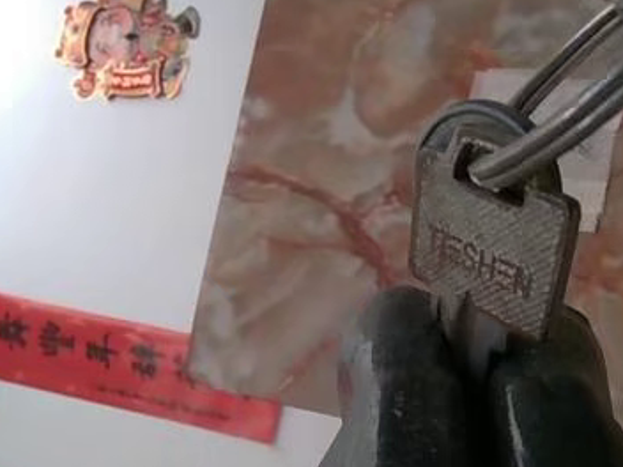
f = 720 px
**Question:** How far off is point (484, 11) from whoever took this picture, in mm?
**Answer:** About 503 mm.

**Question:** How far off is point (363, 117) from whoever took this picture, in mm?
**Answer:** About 518 mm.

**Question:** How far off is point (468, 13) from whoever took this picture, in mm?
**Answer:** About 507 mm.

